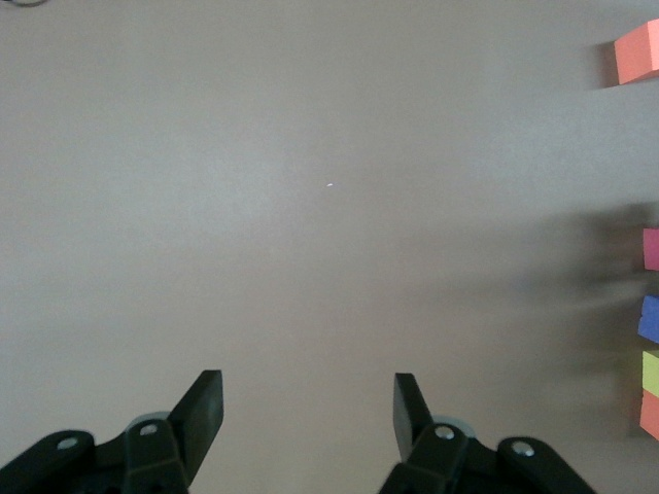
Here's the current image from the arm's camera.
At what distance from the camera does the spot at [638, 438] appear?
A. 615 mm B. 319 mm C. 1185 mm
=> A
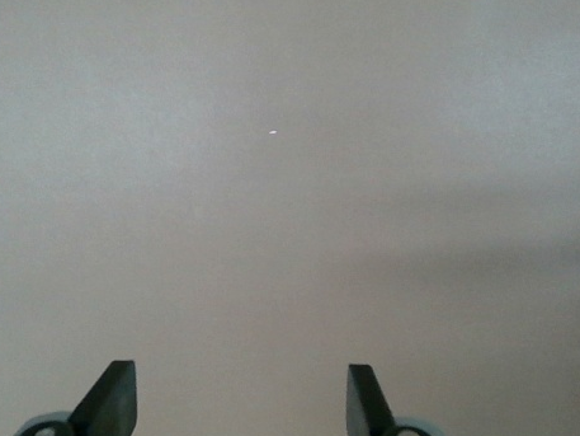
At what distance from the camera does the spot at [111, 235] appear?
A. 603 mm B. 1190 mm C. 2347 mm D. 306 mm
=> A
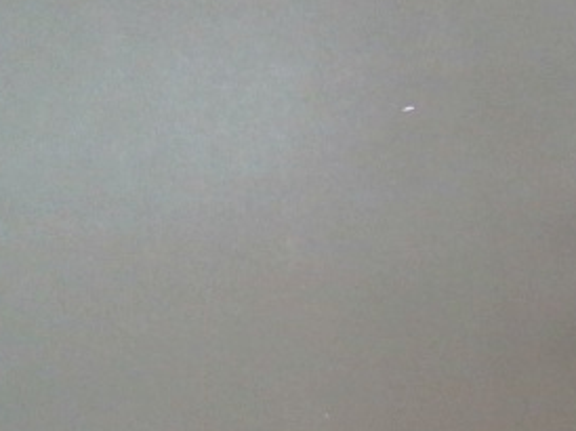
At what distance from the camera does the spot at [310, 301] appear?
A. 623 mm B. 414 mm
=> A
